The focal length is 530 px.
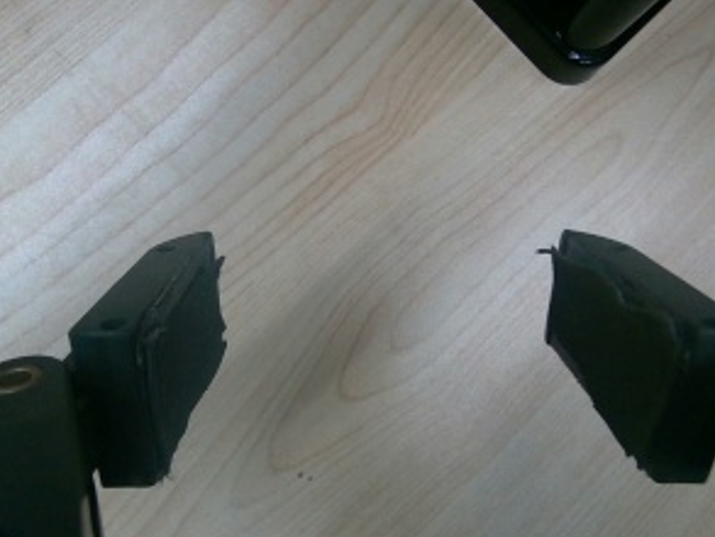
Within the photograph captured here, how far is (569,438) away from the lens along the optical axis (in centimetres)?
16.9

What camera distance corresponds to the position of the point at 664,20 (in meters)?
0.186

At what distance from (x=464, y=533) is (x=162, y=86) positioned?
0.169m

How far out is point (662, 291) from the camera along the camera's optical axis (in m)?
0.079

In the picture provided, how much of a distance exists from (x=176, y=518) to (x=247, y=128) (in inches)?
4.75

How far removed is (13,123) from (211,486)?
0.126 meters

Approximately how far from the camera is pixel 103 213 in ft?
0.526

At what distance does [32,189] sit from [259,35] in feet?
0.279

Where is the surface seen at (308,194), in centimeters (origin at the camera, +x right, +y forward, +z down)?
(-1.5, 16.7, -2.3)

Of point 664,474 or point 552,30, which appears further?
point 552,30

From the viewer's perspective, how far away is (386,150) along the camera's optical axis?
171 millimetres

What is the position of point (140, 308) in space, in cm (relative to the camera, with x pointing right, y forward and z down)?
(-3.2, 7.6, 0.6)

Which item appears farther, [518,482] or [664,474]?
[518,482]

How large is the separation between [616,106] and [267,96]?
117mm

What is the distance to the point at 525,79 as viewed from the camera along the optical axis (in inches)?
7.03

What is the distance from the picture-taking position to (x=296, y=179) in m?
0.167

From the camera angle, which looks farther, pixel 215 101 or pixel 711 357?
pixel 215 101

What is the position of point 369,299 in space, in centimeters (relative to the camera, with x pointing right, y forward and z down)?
(0.4, 16.7, 1.0)

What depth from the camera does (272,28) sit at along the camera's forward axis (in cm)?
17.1

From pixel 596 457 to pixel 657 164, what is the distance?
0.100 m

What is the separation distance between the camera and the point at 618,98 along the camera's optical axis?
0.182 metres
